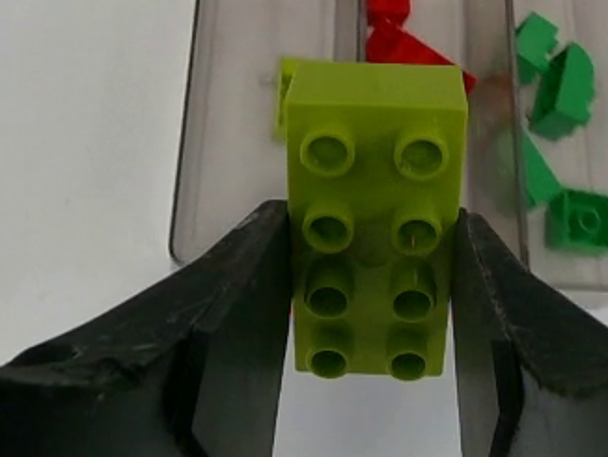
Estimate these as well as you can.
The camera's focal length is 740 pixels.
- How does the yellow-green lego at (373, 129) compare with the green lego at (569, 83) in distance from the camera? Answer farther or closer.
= closer
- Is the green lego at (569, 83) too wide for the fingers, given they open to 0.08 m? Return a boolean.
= false
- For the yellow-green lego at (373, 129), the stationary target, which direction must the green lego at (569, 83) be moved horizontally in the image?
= left
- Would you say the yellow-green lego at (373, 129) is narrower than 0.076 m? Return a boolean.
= true
